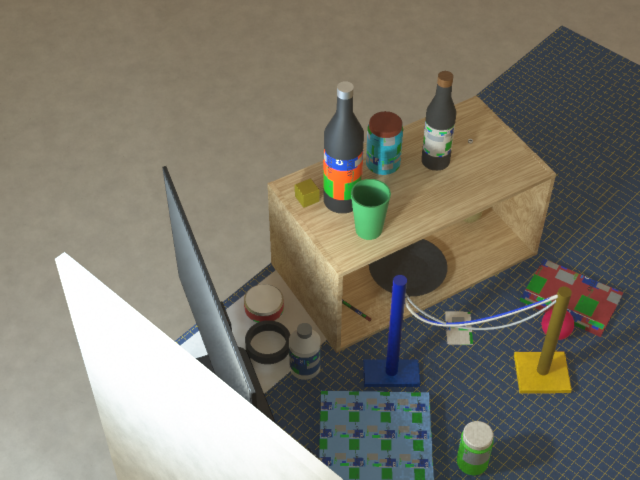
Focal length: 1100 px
Question: Which is at a greater distance from the camera, the card at pixel (458, 333) or the point at (17, 298)?
Answer: The point at (17, 298)

Question: Looking at this photo, what's the depth of the book at pixel (585, 299), in metres?
Answer: 2.36 meters

Question: how far away is the card at pixel (458, 333) from the can at pixel (263, 303)
(Unit: metres)
Answer: 0.42 meters

Question: Depth-wise, the point at (425, 331) or the point at (59, 192): which comes first?
Answer: The point at (425, 331)

Question: Looking at this photo, what's the depth of the can at pixel (263, 303), in metres?
Answer: 2.32 meters

Question: i need the depth for the point at (561, 258)
(Unit: metres)
Answer: 2.45 meters

